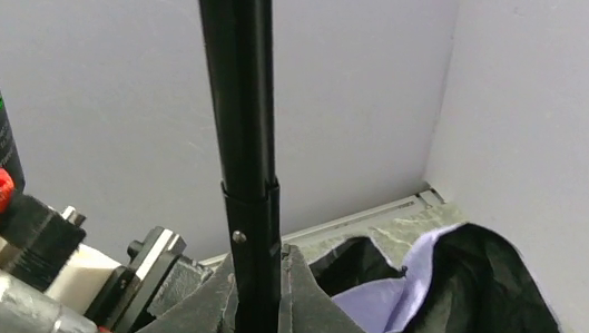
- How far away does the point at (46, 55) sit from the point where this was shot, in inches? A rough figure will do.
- Looks like 19 inches.
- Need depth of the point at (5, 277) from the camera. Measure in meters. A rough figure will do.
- Around 0.10 meters.
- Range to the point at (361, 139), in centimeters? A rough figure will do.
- The point at (361, 139) sits about 71 centimeters away.
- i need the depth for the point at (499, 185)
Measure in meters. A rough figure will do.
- Maybe 0.65 meters.
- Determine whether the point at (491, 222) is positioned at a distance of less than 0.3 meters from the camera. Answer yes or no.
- no
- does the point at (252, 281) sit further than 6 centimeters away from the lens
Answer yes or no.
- yes
